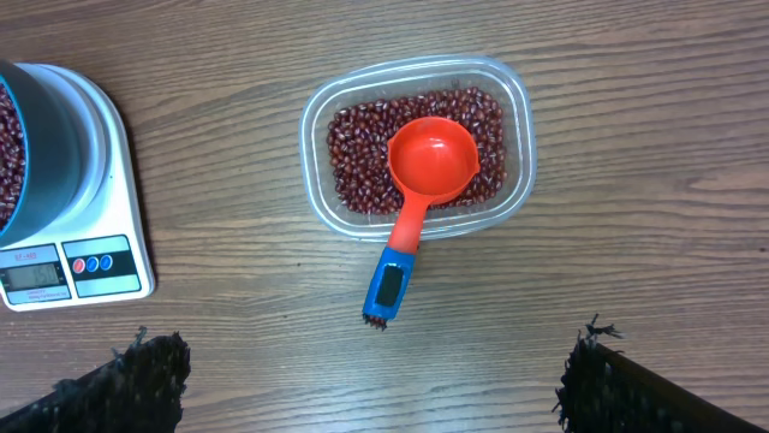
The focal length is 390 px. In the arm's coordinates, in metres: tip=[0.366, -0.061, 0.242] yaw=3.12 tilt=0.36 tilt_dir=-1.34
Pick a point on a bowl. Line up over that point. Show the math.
Bowl: pixel (410, 77)
Going straight down, the gripper lands at: (405, 247)
Gap right in the picture ≈ 0.002 m
Gap up in the picture ≈ 0.115 m
Picture right, in the arm's axes = (cos(yaw), sin(yaw)) = (cos(3.12), sin(3.12)) = (-1.000, 0.022)
Picture up, in the arm's axes = (-sin(yaw), cos(yaw)) = (-0.022, -1.000)
Move = gap right * picture right + gap up * picture up = 0.002 * (-1.000, 0.022) + 0.115 * (-0.022, -1.000) = (-0.005, -0.115) m
Goal = tip + move = (0.366, -0.061) + (-0.005, -0.115) = (0.361, -0.176) m
Distance to move = sqrt((-0.005)^2 + (-0.115)^2) = 0.115 m
Lined up before moving (within 0.02 m)? 0.115 >= 0.02, so no
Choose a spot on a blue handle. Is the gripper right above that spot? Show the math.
Blue handle: pixel (388, 286)
Going straight down, the gripper lands at: (405, 247)
Gap right in the picture ≈ -0.010 m
Gap up in the picture ≈ -0.025 m
Picture right, in the arm's axes = (cos(yaw), sin(yaw)) = (cos(3.12), sin(3.12)) = (-1.000, 0.022)
Picture up, in the arm's axes = (-sin(yaw), cos(yaw)) = (-0.022, -1.000)
Move = gap right * picture right + gap up * picture up = -0.010 * (-1.000, 0.022) + (-0.025) * (-0.022, -1.000) = (0.011, 0.025) m
Goal = tip + move = (0.366, -0.061) + (0.011, 0.025) = (0.377, -0.036) m
Distance to move = sqrt(0.011^2 + 0.025^2) = 0.027 m
Lined up (within 0.02 m)? 0.027 >= 0.02, so no
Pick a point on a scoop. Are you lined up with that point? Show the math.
Scoop: pixel (434, 150)
Going straight down, the gripper lands at: (405, 247)
Gap right in the picture ≈ 0.020 m
Gap up in the picture ≈ 0.066 m
Picture right, in the arm's axes = (cos(yaw), sin(yaw)) = (cos(3.12), sin(3.12)) = (-1.000, 0.022)
Picture up, in the arm's axes = (-sin(yaw), cos(yaw)) = (-0.022, -1.000)
Move = gap right * picture right + gap up * picture up = 0.020 * (-1.000, 0.022) + 0.066 * (-0.022, -1.000) = (-0.021, -0.066) m
Goal = tip + move = (0.366, -0.061) + (-0.021, -0.066) = (0.345, -0.127) m
Distance to move = sqrt((-0.021)^2 + (-0.066)^2) = 0.069 m
Lined up (within 0.02 m)? 0.069 >= 0.02, so no
